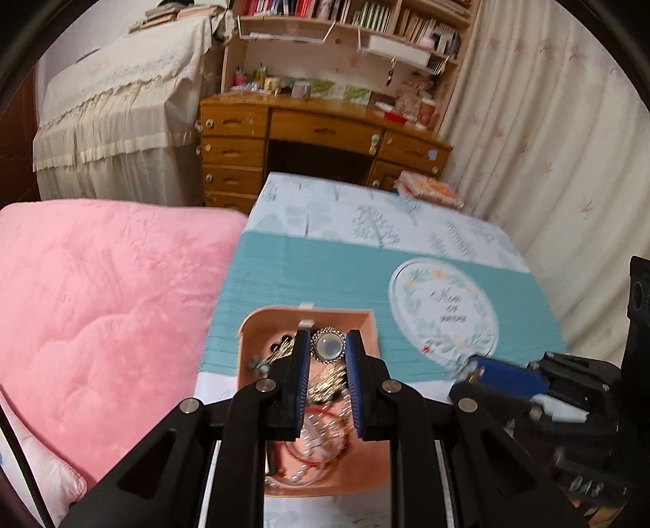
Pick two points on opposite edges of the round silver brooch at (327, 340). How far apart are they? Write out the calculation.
True size ≈ 1.9 cm
Endpoints: (327, 326), (327, 362)
Apparent size = 362 − 326 = 36 px
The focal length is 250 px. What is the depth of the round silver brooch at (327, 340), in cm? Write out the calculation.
Depth = focal length × true size / apparent size = 250 × 1.9 / 36 = 13.2 cm
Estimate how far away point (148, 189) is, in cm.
102.3
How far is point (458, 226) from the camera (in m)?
0.533
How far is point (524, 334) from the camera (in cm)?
33.8
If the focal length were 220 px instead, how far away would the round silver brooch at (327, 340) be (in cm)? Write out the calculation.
Depth = focal length × true size / apparent size = 220 × 1.9 / 36 = 11.6 cm
